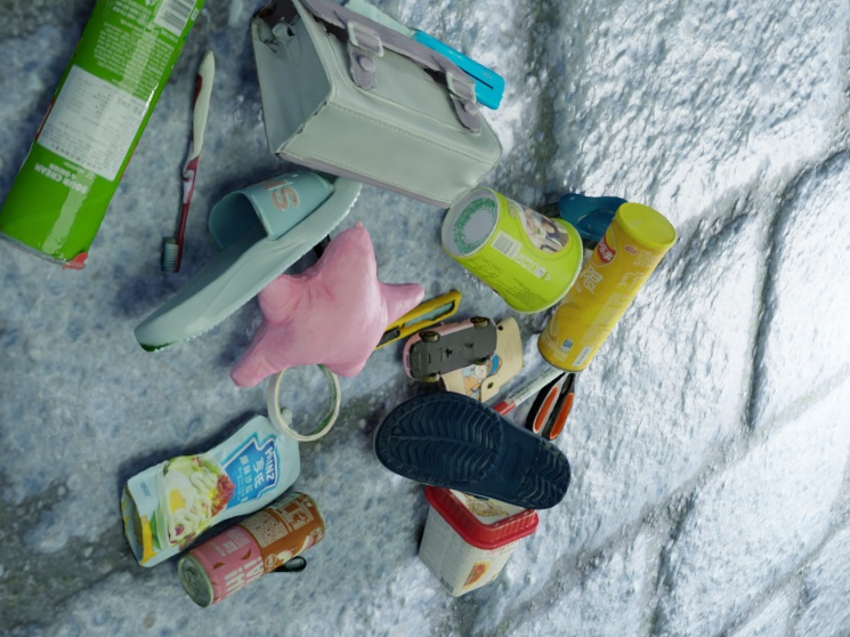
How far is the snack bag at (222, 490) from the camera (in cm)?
99.6
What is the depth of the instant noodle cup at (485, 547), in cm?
125.2
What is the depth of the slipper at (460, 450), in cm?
118.6
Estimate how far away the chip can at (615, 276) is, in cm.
120.2
